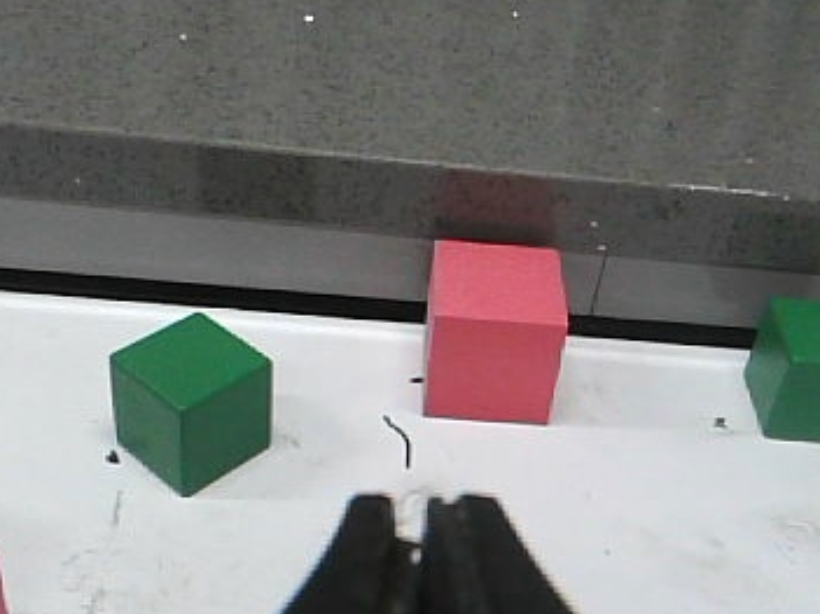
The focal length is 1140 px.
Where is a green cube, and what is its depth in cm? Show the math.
Pixel: (192, 391)
Opposite edges: (119, 440), (269, 365)
Size in pixels = √((269 - 119)² + (440 - 365)²) = 168 px
Real size ≈ 7.4 cm
Distance = focal length · real size / size in pixels = 1140 · 7.4 / 168 = 50.2 cm
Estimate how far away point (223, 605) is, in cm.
43.6
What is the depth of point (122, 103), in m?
0.544
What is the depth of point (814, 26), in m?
0.707
